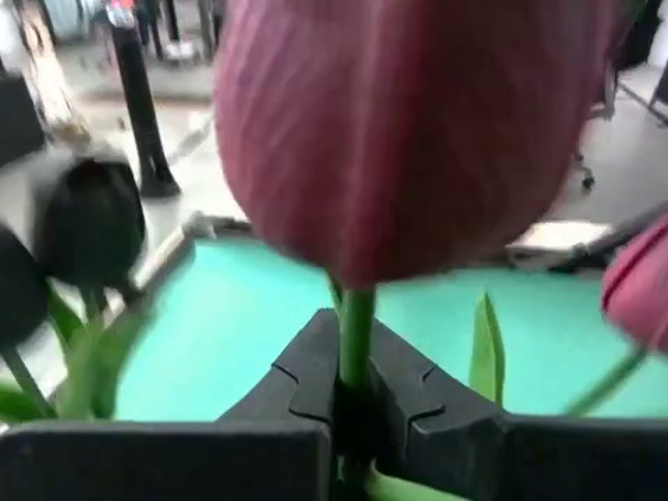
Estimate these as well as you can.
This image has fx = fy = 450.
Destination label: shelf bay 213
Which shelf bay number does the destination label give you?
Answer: The label gives shelf bay 213.
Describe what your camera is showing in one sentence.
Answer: A black gripper holds the green stem of a large pinkish-maroon tulip above a teal surface, with dark tulips on the left and another pink tulip at the right edge.
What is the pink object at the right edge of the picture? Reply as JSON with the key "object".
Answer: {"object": "tulip"}
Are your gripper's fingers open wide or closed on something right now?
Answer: My gripper is closed on a green stem.
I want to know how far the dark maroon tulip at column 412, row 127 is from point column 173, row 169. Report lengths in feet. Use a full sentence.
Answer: The distance separating the dark maroon tulip at column 412, row 127 and point column 173, row 169 is roughly 10.4ft.
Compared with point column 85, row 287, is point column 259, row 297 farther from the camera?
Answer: yes
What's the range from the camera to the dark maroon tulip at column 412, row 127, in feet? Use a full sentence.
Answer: The depth of the dark maroon tulip at column 412, row 127 is 0.2ft.
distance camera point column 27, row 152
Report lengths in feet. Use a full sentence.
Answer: The estimated depth of point column 27, row 152 from the camera is 10.1ft.
